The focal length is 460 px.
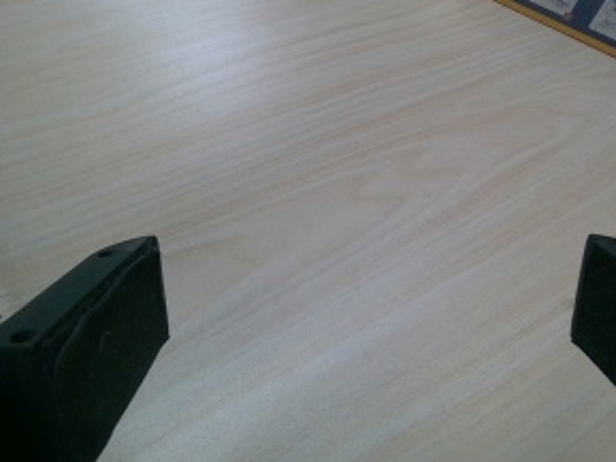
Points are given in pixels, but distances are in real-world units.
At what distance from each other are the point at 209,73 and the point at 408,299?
0.18 metres

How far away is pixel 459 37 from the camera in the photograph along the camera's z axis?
0.31 meters

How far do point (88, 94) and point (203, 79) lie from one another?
6.5 centimetres

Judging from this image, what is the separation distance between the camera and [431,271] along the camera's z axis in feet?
0.72

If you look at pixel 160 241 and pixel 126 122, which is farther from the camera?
pixel 126 122

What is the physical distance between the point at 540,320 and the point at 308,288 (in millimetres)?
108

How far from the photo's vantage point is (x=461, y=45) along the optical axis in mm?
307

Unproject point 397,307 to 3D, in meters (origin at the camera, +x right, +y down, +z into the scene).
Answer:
(0.041, 0.035, 0.209)

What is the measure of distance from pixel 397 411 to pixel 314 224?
0.09 metres

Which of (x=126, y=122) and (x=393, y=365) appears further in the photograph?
(x=126, y=122)

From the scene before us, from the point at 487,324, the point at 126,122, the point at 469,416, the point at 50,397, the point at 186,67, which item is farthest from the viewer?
the point at 186,67

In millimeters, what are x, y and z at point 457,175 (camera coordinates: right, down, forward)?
(82, -30, 250)

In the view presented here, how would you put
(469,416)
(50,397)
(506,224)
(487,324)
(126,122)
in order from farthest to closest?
1. (126,122)
2. (506,224)
3. (487,324)
4. (469,416)
5. (50,397)

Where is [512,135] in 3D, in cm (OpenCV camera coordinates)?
(12.1, -5.7, 26.8)

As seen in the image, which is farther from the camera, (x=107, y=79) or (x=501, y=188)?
(x=107, y=79)

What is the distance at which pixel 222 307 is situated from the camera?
20.5 cm

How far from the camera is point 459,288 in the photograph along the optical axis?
21.5 cm

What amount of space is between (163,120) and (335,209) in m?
0.11

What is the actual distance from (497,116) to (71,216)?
0.24 metres

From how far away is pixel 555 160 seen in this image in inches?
10.20

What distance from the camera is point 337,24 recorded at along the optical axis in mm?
311

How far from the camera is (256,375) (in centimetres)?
19.1

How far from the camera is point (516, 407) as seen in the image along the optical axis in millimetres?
188
